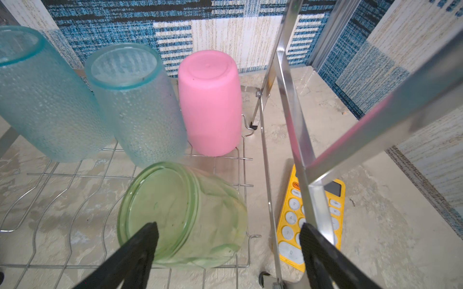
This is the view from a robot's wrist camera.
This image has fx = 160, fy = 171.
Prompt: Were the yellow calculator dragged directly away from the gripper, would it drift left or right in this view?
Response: right

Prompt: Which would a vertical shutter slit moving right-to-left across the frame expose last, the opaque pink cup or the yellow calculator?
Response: the opaque pink cup

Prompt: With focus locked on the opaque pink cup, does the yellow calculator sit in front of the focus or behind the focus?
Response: behind the focus

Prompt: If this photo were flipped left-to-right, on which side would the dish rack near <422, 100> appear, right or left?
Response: left

